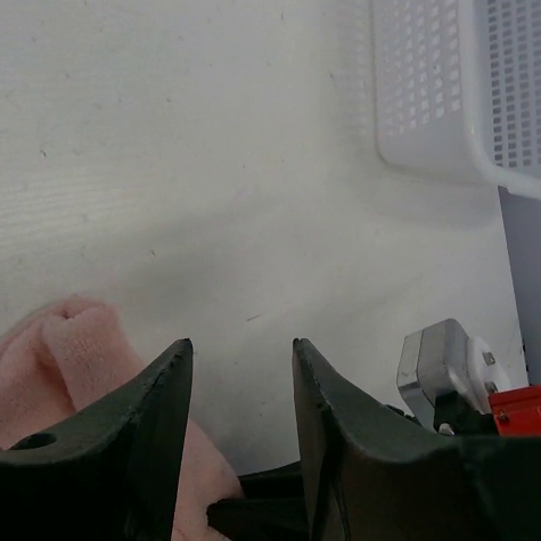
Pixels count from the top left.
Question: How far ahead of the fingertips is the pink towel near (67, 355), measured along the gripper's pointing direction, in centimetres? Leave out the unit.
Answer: 2.8

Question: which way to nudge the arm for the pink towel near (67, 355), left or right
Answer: left

